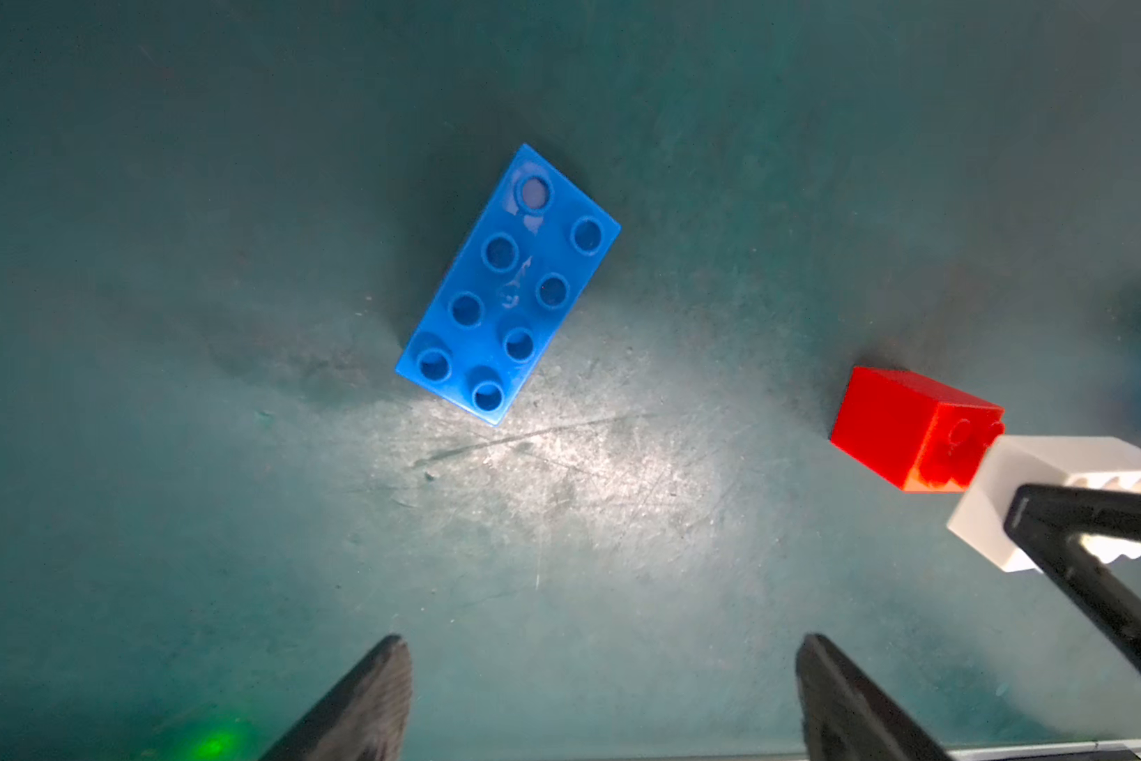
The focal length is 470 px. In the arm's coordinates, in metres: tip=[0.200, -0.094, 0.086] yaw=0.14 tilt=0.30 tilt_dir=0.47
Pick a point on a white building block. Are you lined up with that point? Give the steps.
White building block: pixel (1104, 463)
Going straight down, the gripper lands at: (542, 481)
Offset right in the image ~ 0.147 m
Offset up in the image ~ 0.020 m
Image right, in the arm's axes = (cos(yaw), sin(yaw)) = (cos(0.14), sin(0.14)) = (0.990, 0.140)
Image up, in the arm's axes = (-sin(yaw), cos(yaw)) = (-0.140, 0.990)
Move = offset right * image right + offset up * image up = 0.147 * (0.990, 0.140) + 0.020 * (-0.140, 0.990) = (0.143, 0.040) m
New position = tip + move = (0.200, -0.094) + (0.143, 0.040) = (0.343, -0.054) m
Distance to move = sqrt(0.143**2 + 0.040**2) = 0.148 m
Lined up (within 0.02 m)? 0.148 >= 0.02, so no
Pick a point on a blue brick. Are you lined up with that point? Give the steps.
Blue brick: pixel (541, 236)
Going straight down, the gripper lands at: (542, 481)
Offset right in the image ~ 0.001 m
Offset up in the image ~ 0.077 m
Image right, in the arm's axes = (cos(yaw), sin(yaw)) = (cos(0.14), sin(0.14)) = (0.990, 0.140)
Image up, in the arm's axes = (-sin(yaw), cos(yaw)) = (-0.140, 0.990)
Move = offset right * image right + offset up * image up = 0.001 * (0.990, 0.140) + 0.077 * (-0.140, 0.990) = (-0.010, 0.076) m
New position = tip + move = (0.200, -0.094) + (-0.010, 0.076) = (0.190, -0.018) m
Distance to move = sqrt((-0.010)**2 + 0.076**2) = 0.077 m
Lined up (within 0.02 m)? 0.077 >= 0.02, so no
